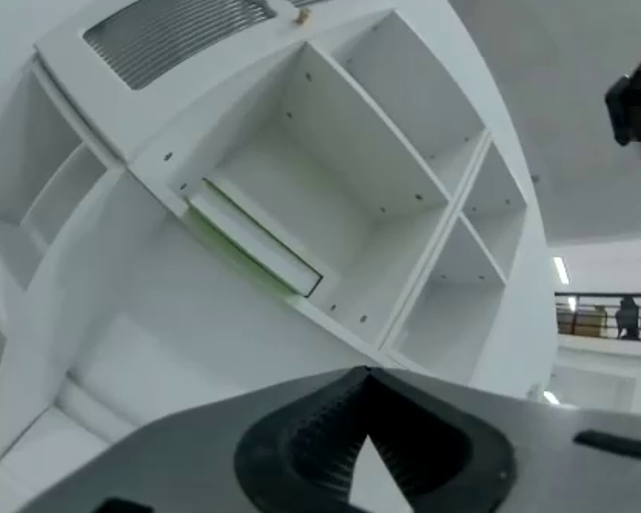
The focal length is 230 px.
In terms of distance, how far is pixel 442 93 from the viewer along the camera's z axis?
49.5 centimetres

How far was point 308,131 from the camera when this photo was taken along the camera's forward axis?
498 mm

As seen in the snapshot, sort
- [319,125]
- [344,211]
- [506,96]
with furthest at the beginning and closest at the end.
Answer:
[506,96] > [344,211] > [319,125]

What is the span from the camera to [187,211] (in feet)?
0.83

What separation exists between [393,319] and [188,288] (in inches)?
16.00

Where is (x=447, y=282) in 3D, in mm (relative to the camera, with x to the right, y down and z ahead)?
(391, 84, 648)

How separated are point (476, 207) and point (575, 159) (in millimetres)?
3682

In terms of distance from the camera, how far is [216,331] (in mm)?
481

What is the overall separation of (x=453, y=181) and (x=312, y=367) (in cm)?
55.5

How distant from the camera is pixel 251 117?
42.6cm

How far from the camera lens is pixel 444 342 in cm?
53.2

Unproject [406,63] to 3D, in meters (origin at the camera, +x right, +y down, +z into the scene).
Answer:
(0.210, -0.528, 0.491)

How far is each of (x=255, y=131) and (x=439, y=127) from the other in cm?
52.2

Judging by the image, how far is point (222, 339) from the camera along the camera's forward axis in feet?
1.59

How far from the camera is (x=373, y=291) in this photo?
42.2 cm

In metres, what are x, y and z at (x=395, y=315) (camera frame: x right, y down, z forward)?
(0.115, 0.093, 0.345)

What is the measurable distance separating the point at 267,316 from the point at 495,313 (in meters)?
0.54

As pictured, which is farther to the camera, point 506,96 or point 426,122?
point 506,96

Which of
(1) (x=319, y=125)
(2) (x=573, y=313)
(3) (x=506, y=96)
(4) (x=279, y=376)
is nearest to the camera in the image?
(1) (x=319, y=125)

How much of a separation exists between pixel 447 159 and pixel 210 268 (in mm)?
654

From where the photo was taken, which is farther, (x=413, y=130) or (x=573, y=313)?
(x=573, y=313)

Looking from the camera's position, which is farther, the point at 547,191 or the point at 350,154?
the point at 547,191

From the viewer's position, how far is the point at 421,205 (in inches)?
18.45
